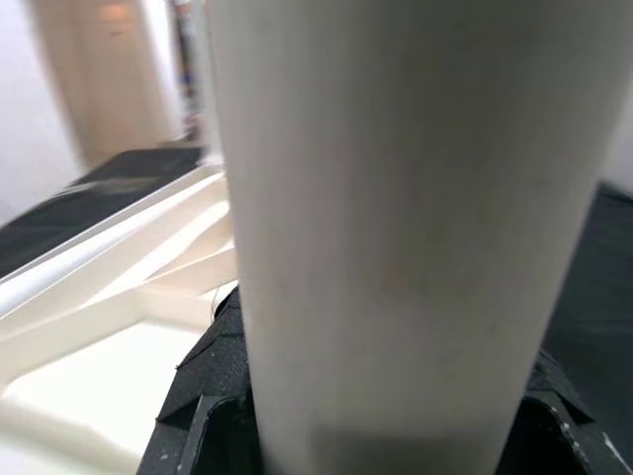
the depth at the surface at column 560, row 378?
64 millimeters
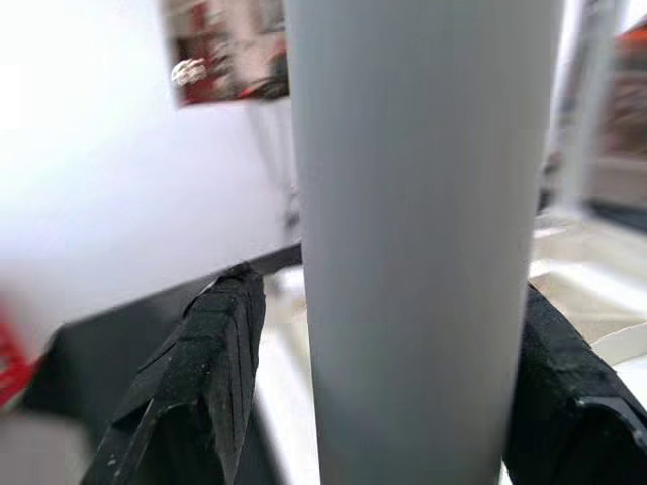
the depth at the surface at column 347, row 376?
63 millimeters
